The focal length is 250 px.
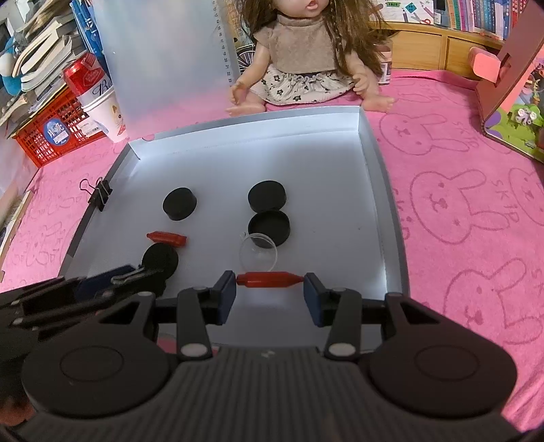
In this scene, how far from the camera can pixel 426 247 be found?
0.169 meters

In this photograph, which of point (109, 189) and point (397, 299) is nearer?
point (397, 299)

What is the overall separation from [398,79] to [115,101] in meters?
0.466

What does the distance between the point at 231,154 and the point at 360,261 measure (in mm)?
177

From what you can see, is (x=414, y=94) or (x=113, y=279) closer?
(x=113, y=279)

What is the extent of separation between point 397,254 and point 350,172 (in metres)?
0.103

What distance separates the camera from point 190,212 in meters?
0.234

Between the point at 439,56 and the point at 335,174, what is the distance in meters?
0.320

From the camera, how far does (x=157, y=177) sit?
279 mm

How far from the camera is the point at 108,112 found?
1.119ft

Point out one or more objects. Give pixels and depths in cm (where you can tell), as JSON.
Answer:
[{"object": "doll", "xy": [302, 57], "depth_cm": 27.8}, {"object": "shallow grey tray", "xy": [384, 217], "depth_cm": 17.4}, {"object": "clear round lid", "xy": [259, 253]}]

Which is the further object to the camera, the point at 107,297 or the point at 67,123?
the point at 67,123

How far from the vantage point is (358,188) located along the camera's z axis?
211 mm

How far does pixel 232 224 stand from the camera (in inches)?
8.54

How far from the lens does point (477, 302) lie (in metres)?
0.132

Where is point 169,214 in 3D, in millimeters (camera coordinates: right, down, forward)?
(-95, -3, 229)

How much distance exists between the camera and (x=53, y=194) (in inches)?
14.21

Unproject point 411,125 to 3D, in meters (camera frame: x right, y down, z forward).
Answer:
(0.168, -0.107, 0.251)
